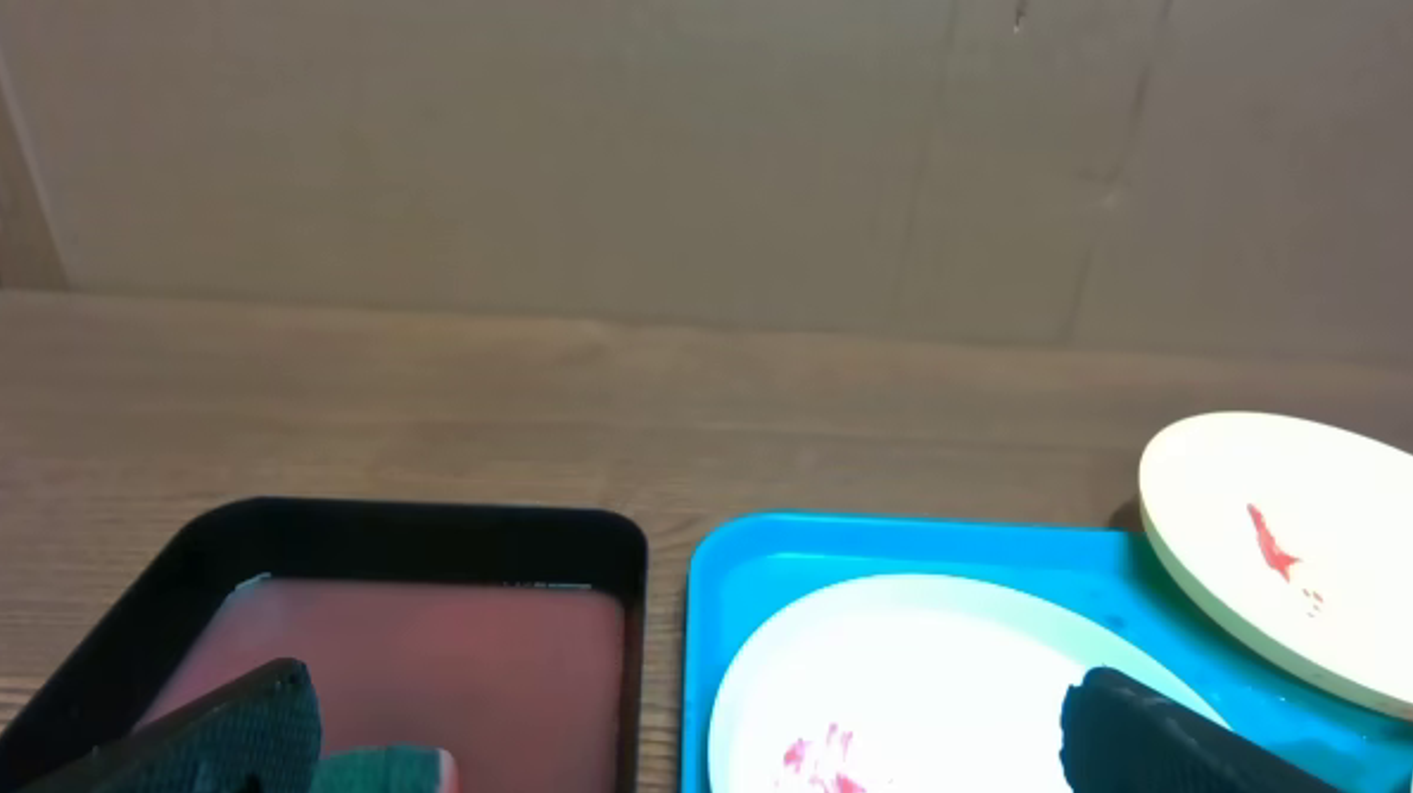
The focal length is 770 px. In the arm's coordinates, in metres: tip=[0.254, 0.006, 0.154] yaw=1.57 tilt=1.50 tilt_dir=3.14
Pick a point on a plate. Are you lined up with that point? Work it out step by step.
Plate: at (884, 739)
Going straight down, the gripper lands: below the image
Offset right in the image ≈ 0.081 m
Offset up in the image ≈ 0.122 m
Image right, in the arm's axes = (cos(yaw), sin(yaw)) = (cos(1.57), sin(1.57)) = (0.001, 1.000)
Image up, in the arm's axes = (-sin(yaw), cos(yaw)) = (-1.000, 0.001)
Move = offset right · image right + offset up · image up = 0.081 · (0.001, 1.000) + 0.122 · (-1.000, 0.001) = (-0.122, 0.081) m
New position = tip + move = (0.254, 0.006) + (-0.122, 0.081) = (0.132, 0.087) m
Length of the move = √((-0.122)² + 0.081²) = 0.146 m
Lined up (within 0.02 m)? 0.146 ≥ 0.02, so no
